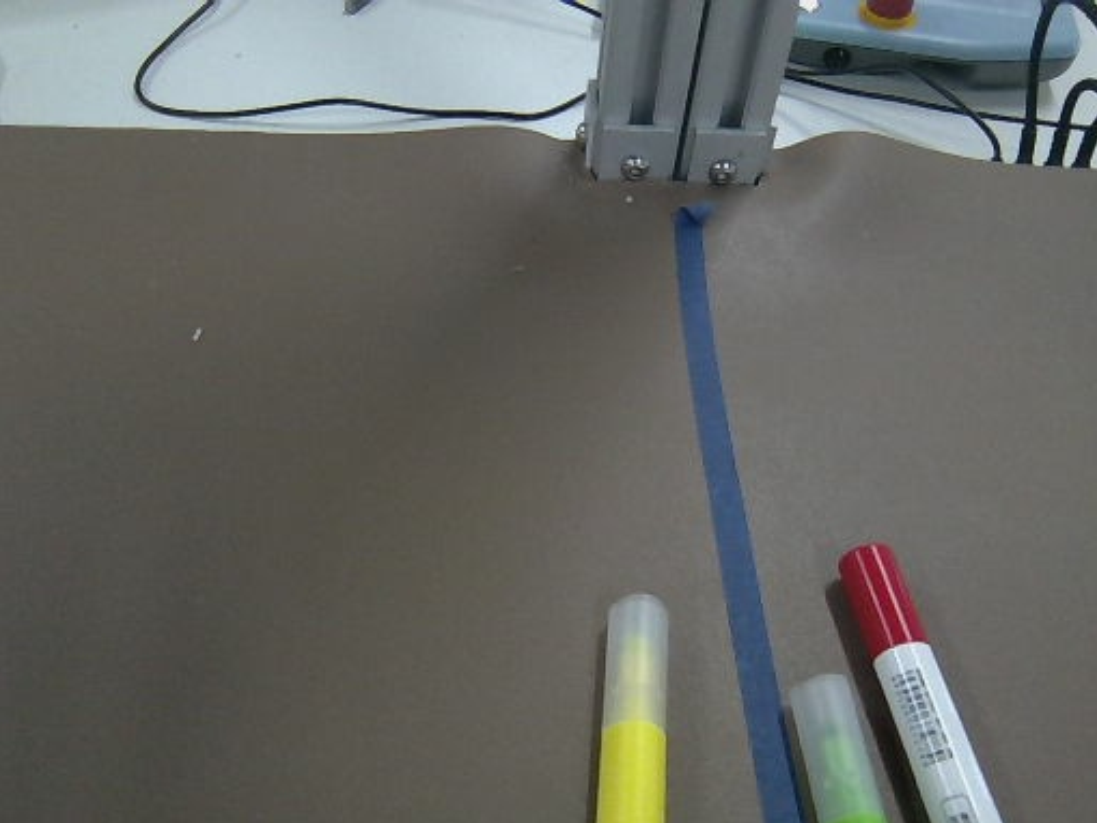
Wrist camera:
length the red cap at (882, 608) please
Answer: 2.9 cm
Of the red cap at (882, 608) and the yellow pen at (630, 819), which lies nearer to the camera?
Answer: The yellow pen
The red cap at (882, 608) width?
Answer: 1.5 cm
